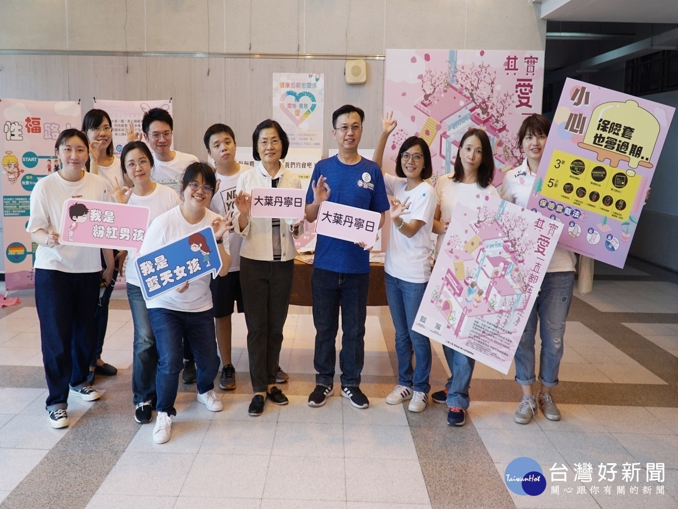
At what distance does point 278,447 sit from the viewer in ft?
8.83

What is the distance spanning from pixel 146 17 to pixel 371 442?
487 centimetres

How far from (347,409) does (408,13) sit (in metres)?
4.17

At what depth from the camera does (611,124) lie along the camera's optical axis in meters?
2.72

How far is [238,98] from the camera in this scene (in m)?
5.68

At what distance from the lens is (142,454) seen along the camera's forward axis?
2.60 meters

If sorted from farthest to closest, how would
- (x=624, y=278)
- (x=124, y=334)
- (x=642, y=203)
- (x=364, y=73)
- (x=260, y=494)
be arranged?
1. (x=624, y=278)
2. (x=364, y=73)
3. (x=124, y=334)
4. (x=642, y=203)
5. (x=260, y=494)

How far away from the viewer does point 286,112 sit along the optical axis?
18.6ft

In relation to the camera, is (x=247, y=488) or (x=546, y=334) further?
(x=546, y=334)

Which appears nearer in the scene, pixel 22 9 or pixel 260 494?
pixel 260 494

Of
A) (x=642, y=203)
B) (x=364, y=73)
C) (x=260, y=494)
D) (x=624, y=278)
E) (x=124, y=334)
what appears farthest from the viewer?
(x=624, y=278)

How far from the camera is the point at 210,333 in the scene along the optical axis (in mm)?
2920

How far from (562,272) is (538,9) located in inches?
150

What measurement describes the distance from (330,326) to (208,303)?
0.71 meters

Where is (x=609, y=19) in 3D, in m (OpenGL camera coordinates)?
(2.71, 2.35, -5.46)

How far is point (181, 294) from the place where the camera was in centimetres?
276

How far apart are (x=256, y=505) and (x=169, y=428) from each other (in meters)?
0.78

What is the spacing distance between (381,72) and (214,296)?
10.9 feet

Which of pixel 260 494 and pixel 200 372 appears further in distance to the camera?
pixel 200 372

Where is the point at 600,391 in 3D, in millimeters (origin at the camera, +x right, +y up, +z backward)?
(1671, -874, -3490)

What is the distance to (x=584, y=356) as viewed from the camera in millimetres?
4168

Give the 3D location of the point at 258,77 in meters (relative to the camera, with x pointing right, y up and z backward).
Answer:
(-0.83, 1.82, -5.64)

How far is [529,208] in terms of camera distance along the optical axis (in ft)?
9.42
